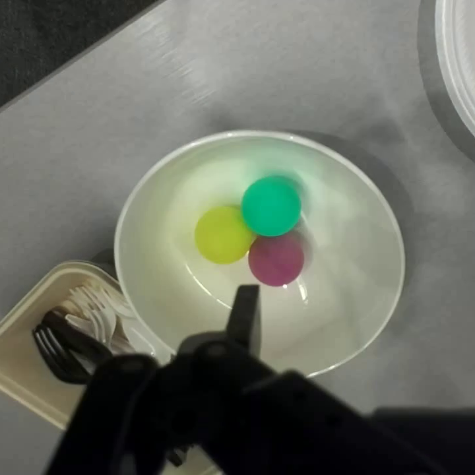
The camera depth at the green ball @ <270, 206> is 31.6 cm.
A straight line from the green ball @ <270, 206> to the purple ball @ <276, 253> would be 3.6 cm long.
